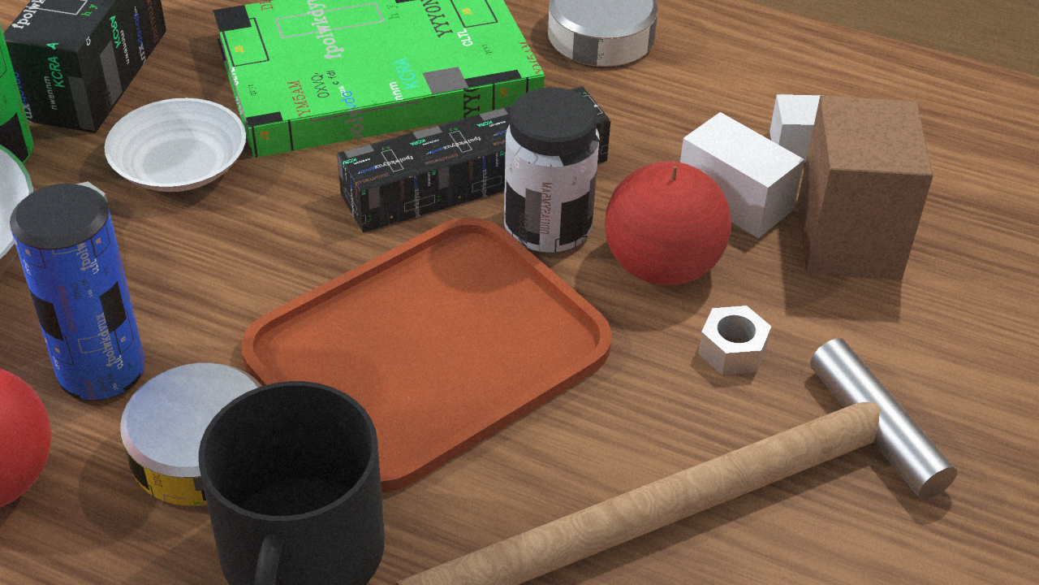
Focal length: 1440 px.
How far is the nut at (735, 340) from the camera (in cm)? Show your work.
Real span ~ 4.0 cm
Edge pixels: (704, 327), (764, 352)
Span in the image = sqrt((764 - 704)**2 + (352 - 327)**2) = 65 px
Distance = focal length * real span / span in the image = 1440 * 4.0 / 65 = 88.6 cm
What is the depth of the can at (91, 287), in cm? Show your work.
Real span ~ 5.2 cm
Edge pixels: (34, 306), (125, 277)
Span in the image = sqrt((125 - 34)**2 + (306 - 277)**2) = 96 px
Distance = focal length * real span / span in the image = 1440 * 5.2 / 96 = 78.0 cm
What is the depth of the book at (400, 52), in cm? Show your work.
Real span ~ 22.3 cm
Edge pixels: (230, 84), (519, 31)
Span in the image = sqrt((519 - 230)**2 + (84 - 31)**2) = 294 px
Distance = focal length * real span / span in the image = 1440 * 22.3 / 294 = 109.2 cm
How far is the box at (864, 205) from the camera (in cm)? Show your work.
Real span ~ 11.8 cm
Edge pixels: (860, 276), (871, 98)
Span in the image = sqrt((871 - 860)**2 + (276 - 98)**2) = 178 px
Distance = focal length * real span / span in the image = 1440 * 11.8 / 178 = 95.5 cm
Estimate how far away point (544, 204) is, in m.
0.932
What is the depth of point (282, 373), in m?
0.884
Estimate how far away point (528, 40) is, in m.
1.142
